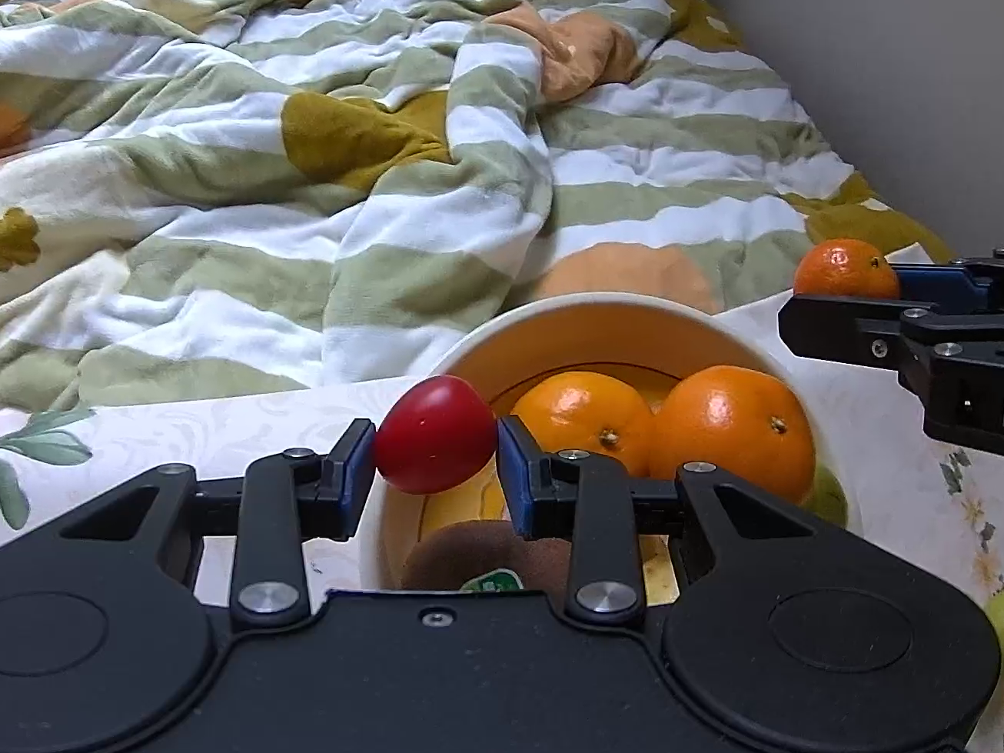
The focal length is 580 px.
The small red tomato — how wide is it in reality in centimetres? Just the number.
3.2
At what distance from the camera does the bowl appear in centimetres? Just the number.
23.0
